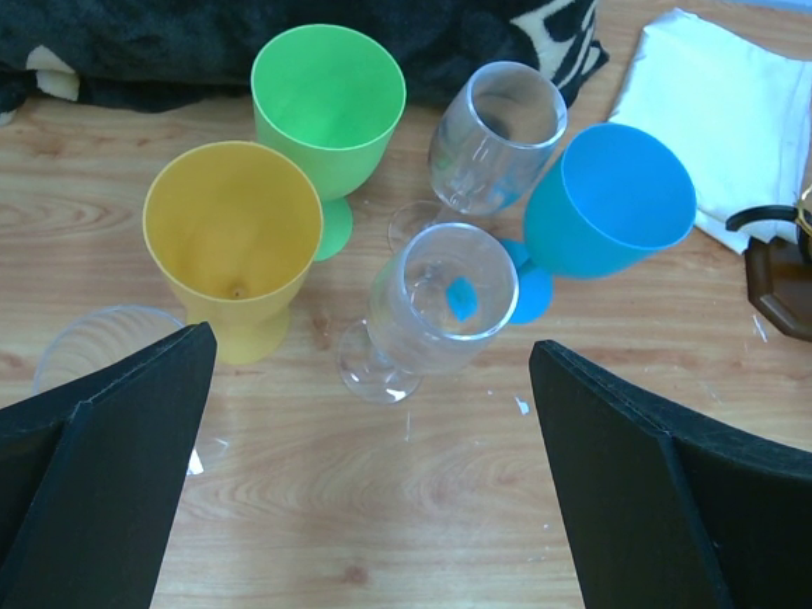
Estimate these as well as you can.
Question: Moving the yellow cup located at [232, 212] which way, left or right, would make it more off-centre in the picture? Format: JSON
Answer: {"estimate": "left"}

Question: From the camera's view, which side of the yellow cup located at [232, 212] should I push, left or right, to slide it toward the blue cup located at [614, 202]? Format: JSON
Answer: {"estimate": "left"}

Question: Sorting the green cup located at [328, 86] and the blue cup located at [614, 202] by pixel x in descending order, which comes first, the green cup located at [328, 86] or the blue cup located at [614, 202]? Format: JSON
Answer: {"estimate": "the blue cup"}

